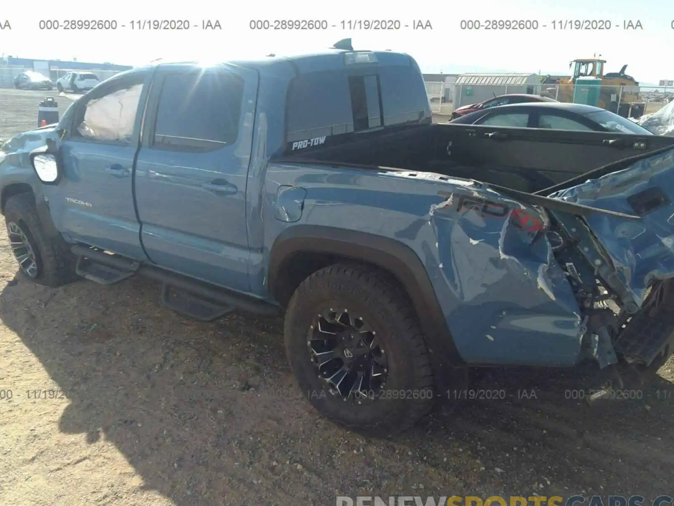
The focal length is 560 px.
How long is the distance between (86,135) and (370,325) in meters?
2.97

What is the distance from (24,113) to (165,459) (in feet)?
71.6

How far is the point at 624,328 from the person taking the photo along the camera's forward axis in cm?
280

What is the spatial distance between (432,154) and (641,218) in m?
2.26

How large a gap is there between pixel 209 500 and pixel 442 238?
5.54ft

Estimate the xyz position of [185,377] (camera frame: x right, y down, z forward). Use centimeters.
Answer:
(-103, 84, 382)

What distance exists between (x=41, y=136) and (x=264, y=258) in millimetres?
2811

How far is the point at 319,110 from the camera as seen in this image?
3562mm

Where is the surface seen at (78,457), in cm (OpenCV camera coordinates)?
(-140, 111, 307)

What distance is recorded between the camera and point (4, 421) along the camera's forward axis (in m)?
3.41

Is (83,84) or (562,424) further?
(83,84)

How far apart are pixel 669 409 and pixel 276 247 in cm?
257

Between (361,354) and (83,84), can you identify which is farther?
(83,84)

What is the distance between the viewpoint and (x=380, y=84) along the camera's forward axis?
13.5 feet

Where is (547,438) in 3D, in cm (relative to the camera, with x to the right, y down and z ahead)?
(118, 104, 312)

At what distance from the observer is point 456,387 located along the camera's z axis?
2860 mm

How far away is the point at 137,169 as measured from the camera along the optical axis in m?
3.94

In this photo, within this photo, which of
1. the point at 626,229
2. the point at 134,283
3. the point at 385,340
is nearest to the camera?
the point at 626,229

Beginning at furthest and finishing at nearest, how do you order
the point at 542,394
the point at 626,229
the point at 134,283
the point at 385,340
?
1. the point at 134,283
2. the point at 542,394
3. the point at 385,340
4. the point at 626,229

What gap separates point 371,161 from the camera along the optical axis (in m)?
3.81

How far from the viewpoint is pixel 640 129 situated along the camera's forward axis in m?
7.40

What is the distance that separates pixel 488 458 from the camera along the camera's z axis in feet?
9.80
